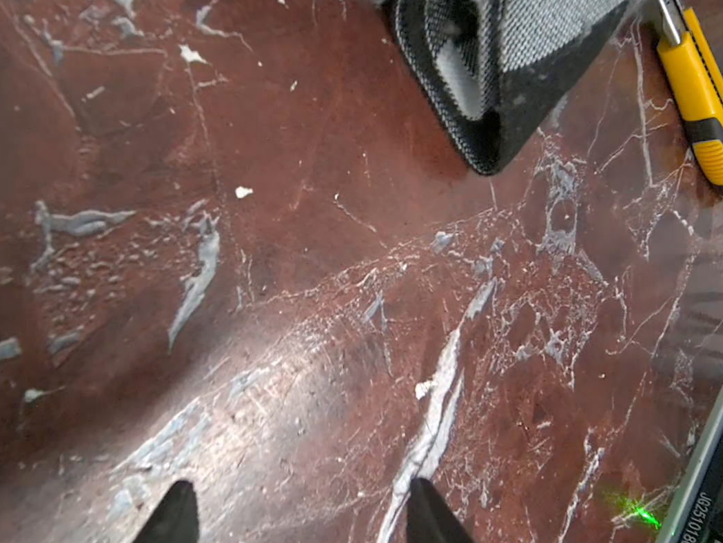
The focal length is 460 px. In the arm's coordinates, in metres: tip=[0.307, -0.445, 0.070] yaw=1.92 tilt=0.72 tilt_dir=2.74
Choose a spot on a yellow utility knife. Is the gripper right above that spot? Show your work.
Yellow utility knife: at (721, 141)
Where the gripper would land: (214, 421)
Offset right in the image ≈ 0.309 m
Offset up in the image ≈ 0.108 m
Image right, in the arm's axes = (cos(yaw), sin(yaw)) = (cos(1.92), sin(1.92)) = (-0.342, 0.940)
Image up, in the arm's axes = (-sin(yaw), cos(yaw)) = (-0.940, -0.342)
Move = offset right × image right + offset up × image up = 0.309 × (-0.342, 0.940) + 0.108 × (-0.940, -0.342) = (-0.207, 0.254) m
Target = tip + move = (0.307, -0.445) + (-0.207, 0.254) = (0.100, -0.191) m
Distance to move = √((-0.207)² + 0.254²) = 0.328 m
Lined up (within 0.02 m)? 0.328 ≥ 0.02, so no
